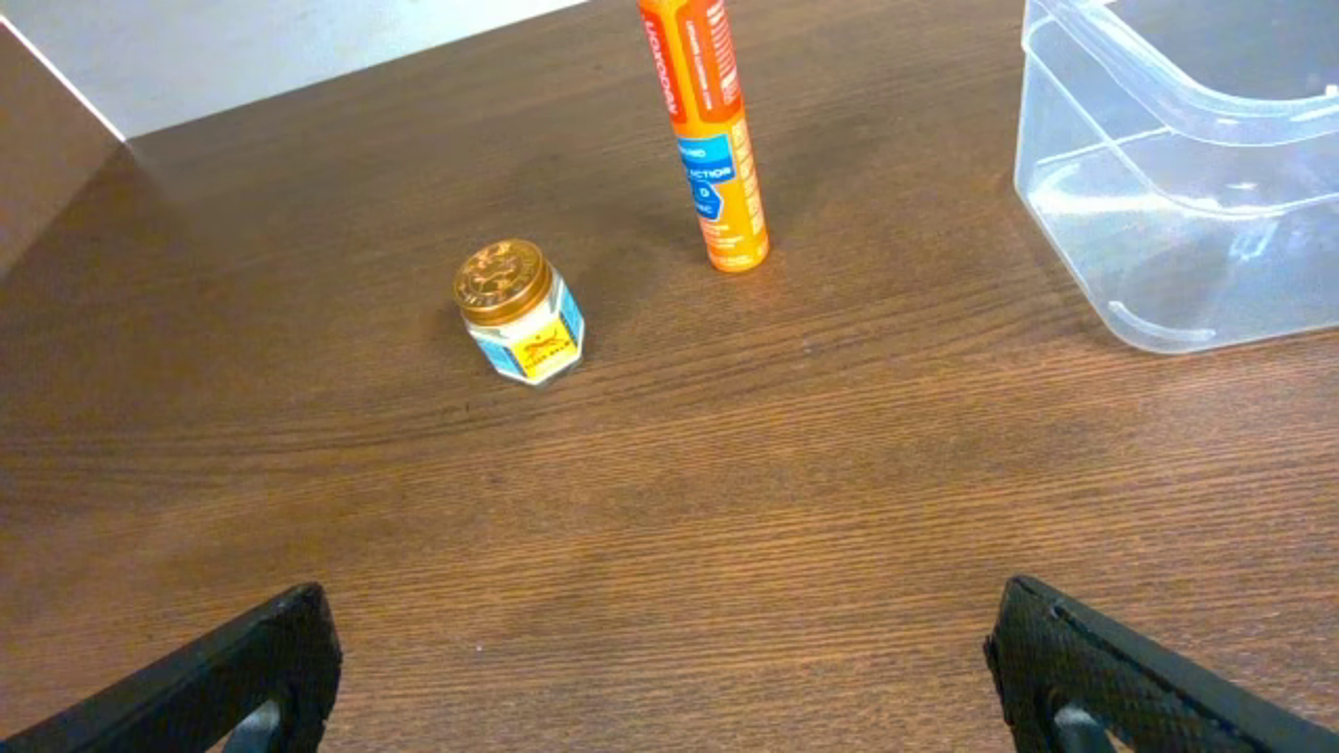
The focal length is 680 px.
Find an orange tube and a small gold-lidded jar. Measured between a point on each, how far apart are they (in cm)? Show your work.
Orange tube: pixel (733, 191), depth ≈ 27.3 cm
Small gold-lidded jar: pixel (513, 295), depth ≈ 26.1 cm
Offset in the image plane ≈ 9.6 cm
Depth offset = 27.3 - 26.1 = 1.2 cm
Total distance = sqrt(offset in the image plane^2 + depth offset^2) = sqrt(9.6^2 + 1.2^2) = 9.7 cm
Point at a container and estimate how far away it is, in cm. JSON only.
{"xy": [1178, 170], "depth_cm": 17.3}
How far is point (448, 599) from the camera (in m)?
0.241
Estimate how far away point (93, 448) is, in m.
0.349
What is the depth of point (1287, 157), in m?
0.164
